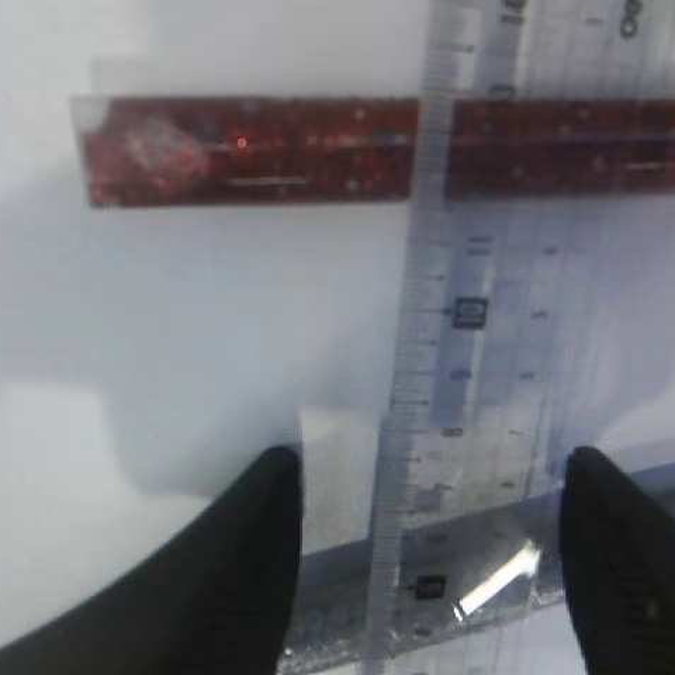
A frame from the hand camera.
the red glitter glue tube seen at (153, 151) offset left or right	3.5 cm left
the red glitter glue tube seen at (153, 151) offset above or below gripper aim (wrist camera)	6.1 cm up
